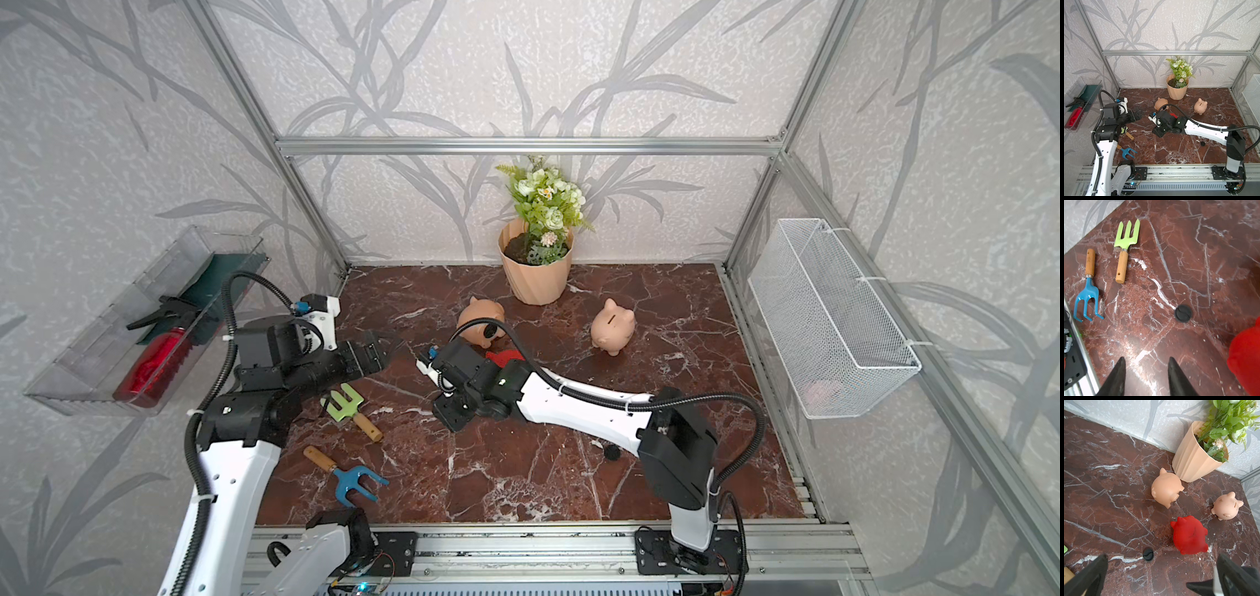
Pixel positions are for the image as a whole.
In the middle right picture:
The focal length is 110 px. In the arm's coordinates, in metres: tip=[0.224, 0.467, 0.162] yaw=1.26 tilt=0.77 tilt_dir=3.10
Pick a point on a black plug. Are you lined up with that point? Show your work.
Black plug: pixel (1183, 313)
Spot straight below the gripper: (1164, 344)
Gap right in the image: about 0.043 m
Gap up in the image: about 0.059 m
Image right, in the arm's axes = (cos(yaw), sin(yaw)) = (cos(1.26), sin(1.26)) = (0.306, 0.952)
Image up, in the arm's axes = (-sin(yaw), cos(yaw)) = (-0.952, 0.306)
Move = gap right * image right + gap up * image up = 0.043 * (0.306, 0.952) + 0.059 * (-0.952, 0.306) = (-0.043, 0.059) m
Goal = tip + move = (0.224, 0.467) + (-0.043, 0.059) = (0.181, 0.526) m
Length of the move = sqrt((-0.043)^2 + 0.059^2) = 0.073 m
Lined up (within 0.02 m)? 0.073 >= 0.02, so no
